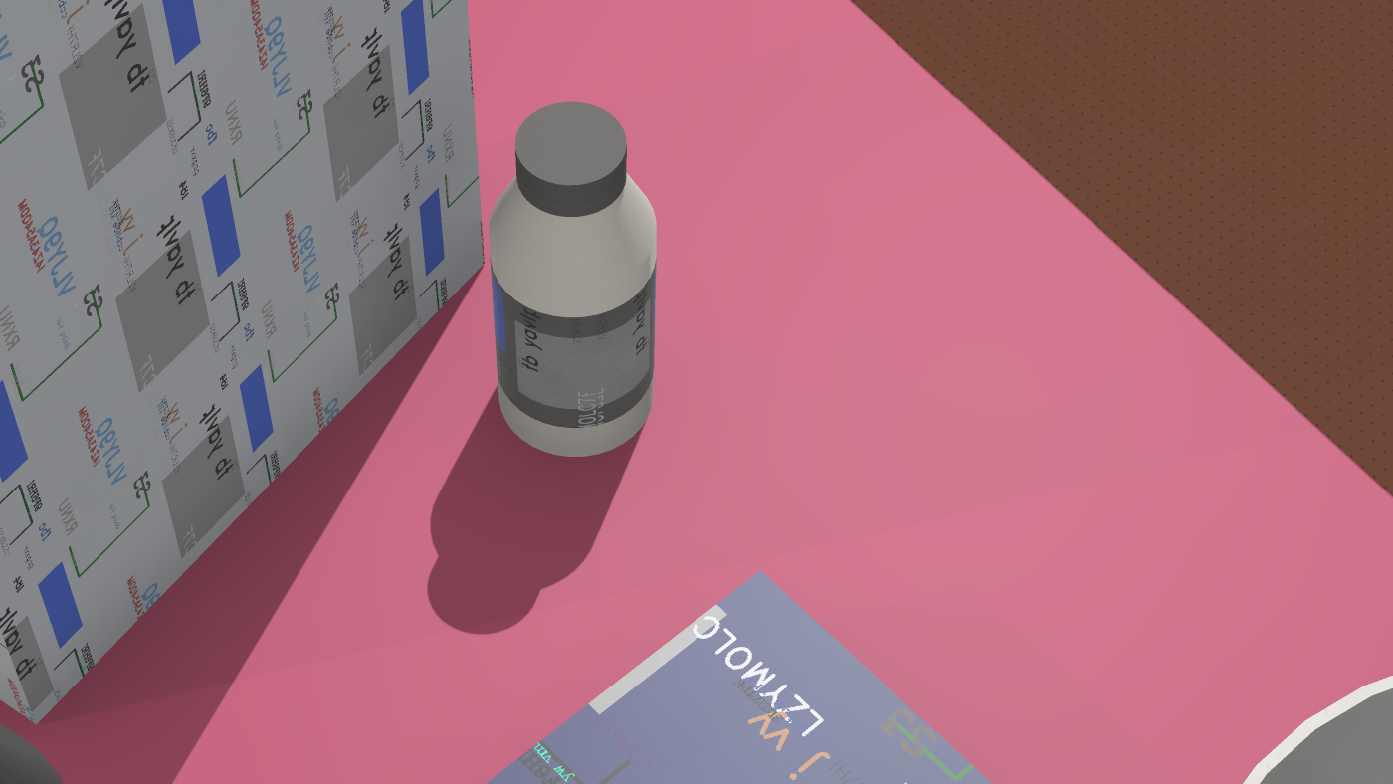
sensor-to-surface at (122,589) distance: 706 millimetres
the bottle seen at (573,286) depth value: 697 millimetres
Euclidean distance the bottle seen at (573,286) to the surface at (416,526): 97 millimetres
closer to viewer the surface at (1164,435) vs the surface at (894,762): The surface at (894,762)
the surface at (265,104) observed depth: 646 millimetres
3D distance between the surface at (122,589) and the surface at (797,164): 264 millimetres
